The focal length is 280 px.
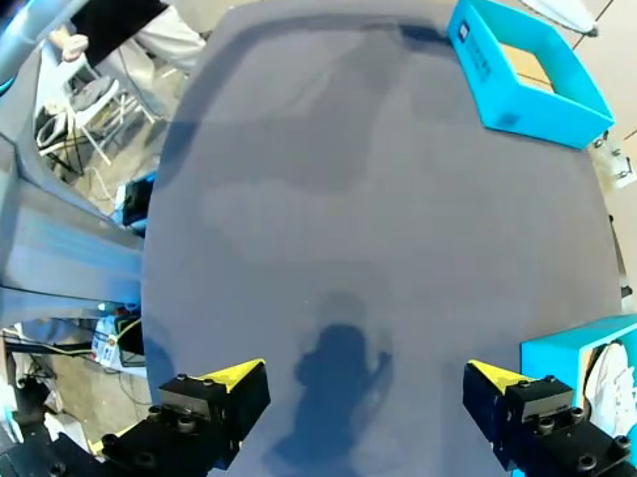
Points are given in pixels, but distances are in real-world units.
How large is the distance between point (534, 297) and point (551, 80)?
0.620 metres

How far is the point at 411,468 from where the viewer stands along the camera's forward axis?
0.984 ft

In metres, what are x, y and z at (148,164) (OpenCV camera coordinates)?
(-1.033, -0.459, 1.382)

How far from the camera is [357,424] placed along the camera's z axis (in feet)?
1.090

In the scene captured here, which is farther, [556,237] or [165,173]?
[165,173]

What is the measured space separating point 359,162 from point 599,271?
1.780 feet

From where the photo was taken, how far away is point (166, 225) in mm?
443

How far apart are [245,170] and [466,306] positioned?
0.419 meters

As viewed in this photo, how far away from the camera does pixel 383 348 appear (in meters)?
0.358

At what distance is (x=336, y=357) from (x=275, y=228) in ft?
0.694

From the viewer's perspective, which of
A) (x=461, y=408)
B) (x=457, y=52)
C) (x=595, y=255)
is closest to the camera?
(x=461, y=408)

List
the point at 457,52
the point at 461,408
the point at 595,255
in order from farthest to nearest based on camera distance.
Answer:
the point at 457,52 > the point at 595,255 > the point at 461,408

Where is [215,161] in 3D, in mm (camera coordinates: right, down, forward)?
(-191, -141, 464)

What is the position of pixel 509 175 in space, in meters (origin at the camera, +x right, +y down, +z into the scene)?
(0.341, -0.126, 0.407)

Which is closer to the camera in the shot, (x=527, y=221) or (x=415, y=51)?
(x=527, y=221)

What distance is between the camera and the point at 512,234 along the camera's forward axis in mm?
380

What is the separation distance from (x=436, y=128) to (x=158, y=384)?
67.3 centimetres

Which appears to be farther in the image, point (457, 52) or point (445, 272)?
point (457, 52)

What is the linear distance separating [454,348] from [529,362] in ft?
0.446

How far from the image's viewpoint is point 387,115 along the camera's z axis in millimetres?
456

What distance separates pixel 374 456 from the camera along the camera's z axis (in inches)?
12.35

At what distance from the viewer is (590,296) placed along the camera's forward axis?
0.329 meters

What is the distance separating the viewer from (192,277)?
1.356 ft
